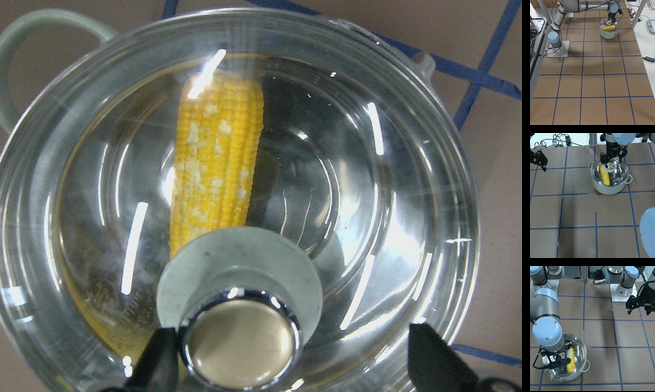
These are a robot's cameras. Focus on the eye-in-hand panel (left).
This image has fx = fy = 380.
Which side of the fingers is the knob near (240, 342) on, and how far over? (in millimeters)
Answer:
left 20 mm
